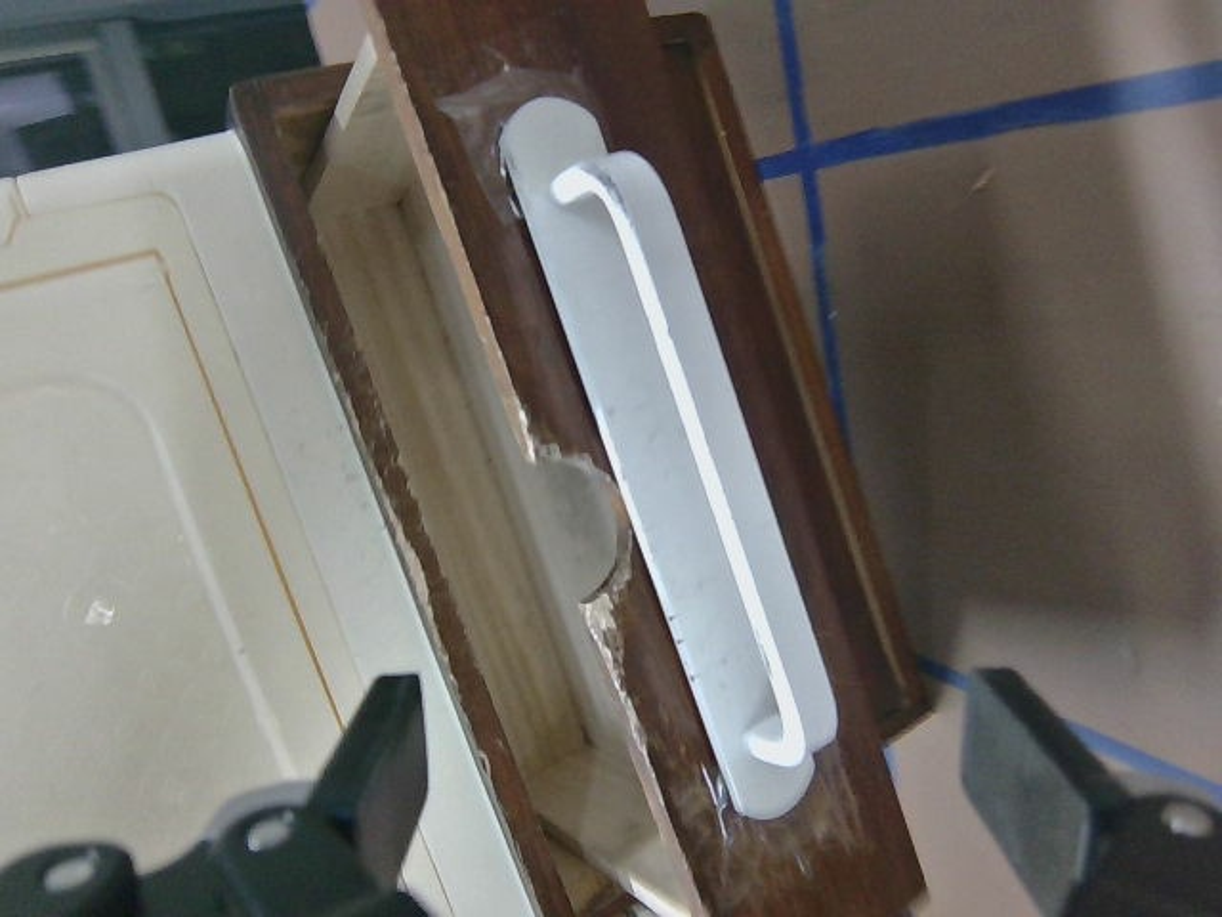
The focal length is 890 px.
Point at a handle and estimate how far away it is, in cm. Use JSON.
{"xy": [596, 205], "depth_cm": 21.8}
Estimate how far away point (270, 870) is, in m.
0.091
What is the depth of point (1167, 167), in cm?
28.6
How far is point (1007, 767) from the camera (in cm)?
12.5
